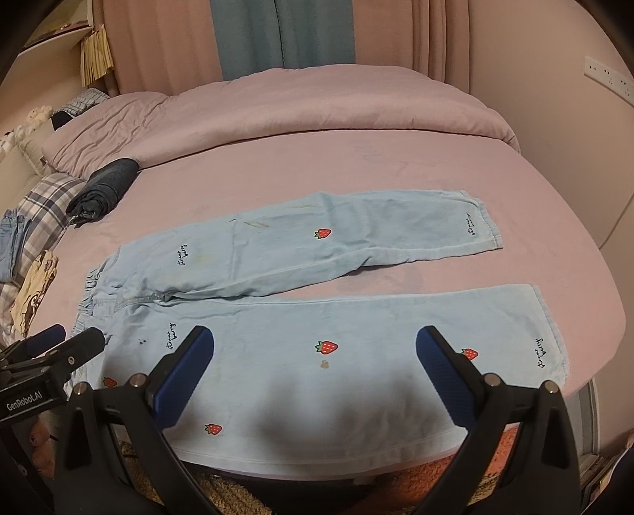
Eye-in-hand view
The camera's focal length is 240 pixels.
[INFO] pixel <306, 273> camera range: 0.278 m
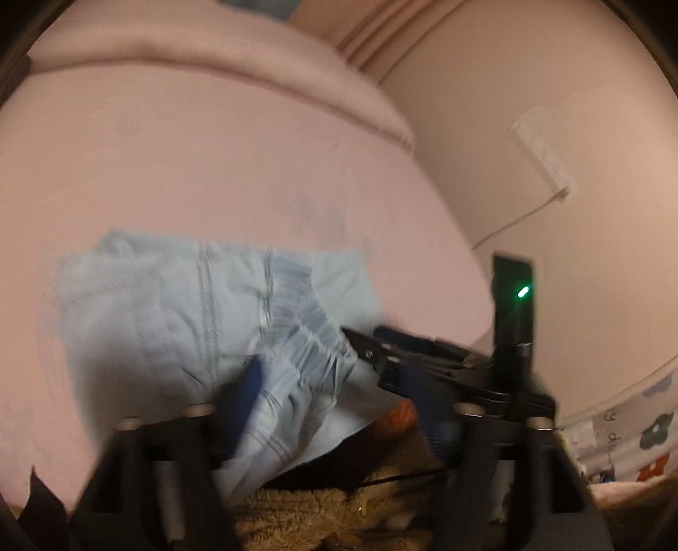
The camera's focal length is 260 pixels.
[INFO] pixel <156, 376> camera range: 0.138 m
